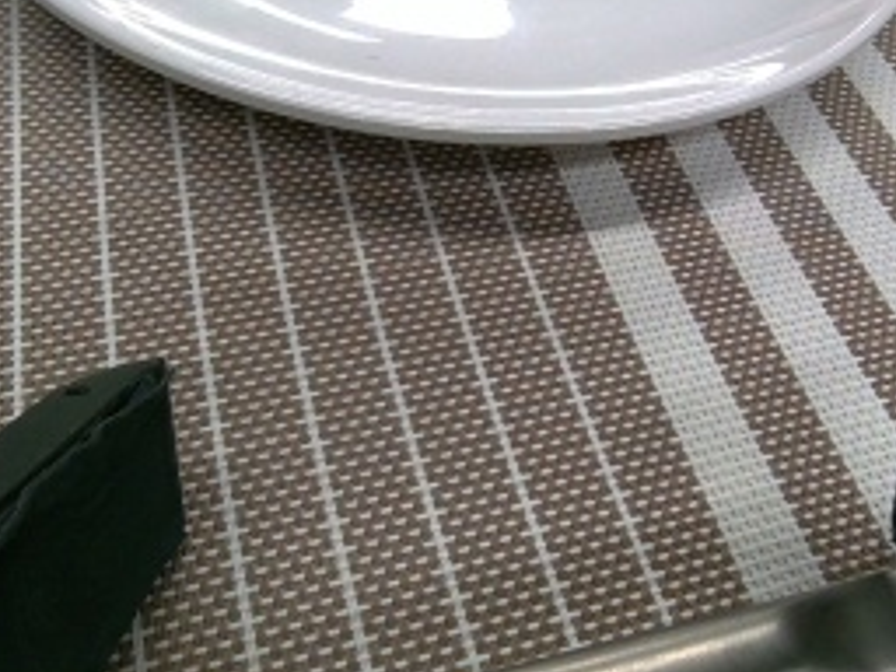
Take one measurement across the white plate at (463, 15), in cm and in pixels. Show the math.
Actual size: about 13.0 cm
Edge pixels: (89, 35), (873, 35)
Size in the image = 873 - 89 = 784 px
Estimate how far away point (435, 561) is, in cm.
9.9
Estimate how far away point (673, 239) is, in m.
0.129
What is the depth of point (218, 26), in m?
0.128
